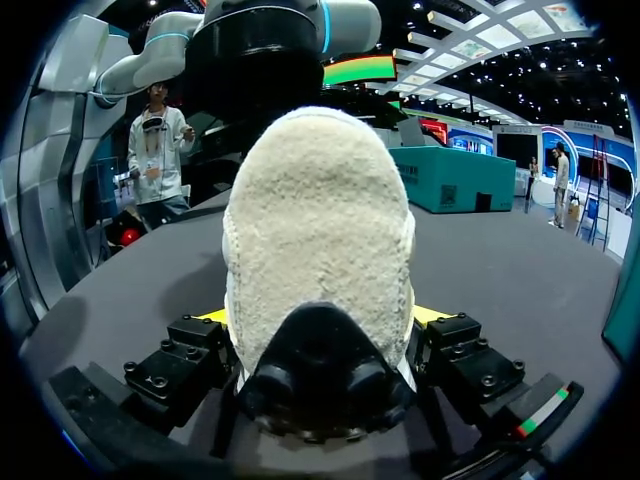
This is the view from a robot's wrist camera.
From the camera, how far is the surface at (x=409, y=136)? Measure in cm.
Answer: About 80.9 centimeters
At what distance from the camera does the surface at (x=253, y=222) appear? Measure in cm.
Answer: About 6.7 centimeters
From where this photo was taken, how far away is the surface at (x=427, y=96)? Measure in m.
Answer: About 5.304 meters
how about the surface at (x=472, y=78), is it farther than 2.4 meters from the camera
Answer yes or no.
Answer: Yes
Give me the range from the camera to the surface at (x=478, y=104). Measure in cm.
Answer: About 486.3 centimeters
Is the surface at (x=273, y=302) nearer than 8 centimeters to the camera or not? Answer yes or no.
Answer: Yes
